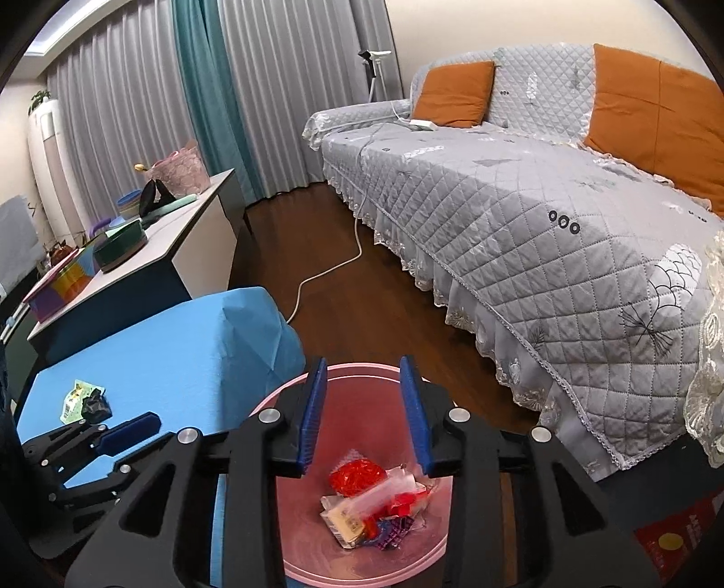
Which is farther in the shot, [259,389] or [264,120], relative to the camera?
[264,120]

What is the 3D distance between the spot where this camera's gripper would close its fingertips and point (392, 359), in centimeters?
55.5

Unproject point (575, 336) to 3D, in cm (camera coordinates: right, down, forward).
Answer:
(27.1, 5.0, 27.4)

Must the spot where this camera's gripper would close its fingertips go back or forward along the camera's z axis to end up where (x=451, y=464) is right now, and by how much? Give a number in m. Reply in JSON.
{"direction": "back", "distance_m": 0.066}

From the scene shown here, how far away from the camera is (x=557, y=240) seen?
0.271 meters

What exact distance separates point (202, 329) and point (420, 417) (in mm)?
379

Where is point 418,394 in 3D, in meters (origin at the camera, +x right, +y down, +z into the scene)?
(0.019, 0.033, 0.091)

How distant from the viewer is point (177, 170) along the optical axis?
0.738 meters

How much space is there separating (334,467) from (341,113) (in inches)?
69.92

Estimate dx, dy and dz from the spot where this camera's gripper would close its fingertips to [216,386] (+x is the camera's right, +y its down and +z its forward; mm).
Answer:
(-168, 66, 149)

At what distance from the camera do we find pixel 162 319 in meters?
0.404

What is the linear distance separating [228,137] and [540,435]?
7.462ft

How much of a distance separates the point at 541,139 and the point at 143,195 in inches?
52.12

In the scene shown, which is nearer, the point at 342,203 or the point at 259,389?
the point at 259,389

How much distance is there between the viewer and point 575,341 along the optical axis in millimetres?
275

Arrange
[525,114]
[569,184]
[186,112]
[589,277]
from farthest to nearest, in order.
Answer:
[186,112]
[525,114]
[569,184]
[589,277]

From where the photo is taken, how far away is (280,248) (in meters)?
1.294

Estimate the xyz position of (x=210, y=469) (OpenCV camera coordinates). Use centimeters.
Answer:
(-4.6, 5.2, 6.3)

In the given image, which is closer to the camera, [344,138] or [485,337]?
[485,337]

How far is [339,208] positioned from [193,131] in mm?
1386

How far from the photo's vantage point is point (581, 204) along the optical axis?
25.3 centimetres

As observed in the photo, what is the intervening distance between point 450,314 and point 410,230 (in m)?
0.238

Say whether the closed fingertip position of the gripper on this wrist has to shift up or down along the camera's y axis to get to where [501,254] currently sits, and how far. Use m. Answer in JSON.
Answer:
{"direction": "up", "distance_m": 0.102}

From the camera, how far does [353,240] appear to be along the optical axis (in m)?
1.201

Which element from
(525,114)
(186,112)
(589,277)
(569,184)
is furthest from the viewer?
(186,112)

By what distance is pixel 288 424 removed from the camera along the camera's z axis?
0.077m

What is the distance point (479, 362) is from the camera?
602 mm
